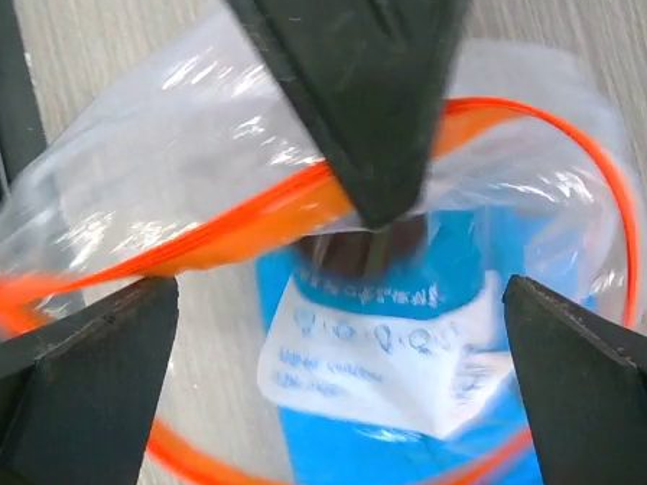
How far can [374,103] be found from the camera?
109 mm

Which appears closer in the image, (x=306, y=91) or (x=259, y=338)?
(x=306, y=91)

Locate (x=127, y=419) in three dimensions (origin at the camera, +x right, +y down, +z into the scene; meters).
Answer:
(-0.041, 0.037, 0.122)

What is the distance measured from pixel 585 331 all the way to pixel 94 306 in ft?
0.320

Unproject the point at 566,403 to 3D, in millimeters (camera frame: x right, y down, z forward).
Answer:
(47, 31, 108)

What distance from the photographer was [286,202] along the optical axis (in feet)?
0.401

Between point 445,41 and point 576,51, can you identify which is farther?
point 576,51

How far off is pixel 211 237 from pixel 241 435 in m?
0.290

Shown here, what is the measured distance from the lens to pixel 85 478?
0.104m

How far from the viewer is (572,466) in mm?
106

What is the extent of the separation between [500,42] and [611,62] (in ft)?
0.272

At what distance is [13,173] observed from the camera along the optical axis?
389 mm

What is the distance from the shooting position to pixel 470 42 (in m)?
0.387

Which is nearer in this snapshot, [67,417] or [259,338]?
[67,417]

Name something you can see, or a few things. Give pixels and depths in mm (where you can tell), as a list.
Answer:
- white label (383, 360)
- zipper (174, 254): 138 mm

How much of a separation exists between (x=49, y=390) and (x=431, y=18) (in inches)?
3.63

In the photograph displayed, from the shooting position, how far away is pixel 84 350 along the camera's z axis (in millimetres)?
102

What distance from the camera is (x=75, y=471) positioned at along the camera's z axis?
0.100m
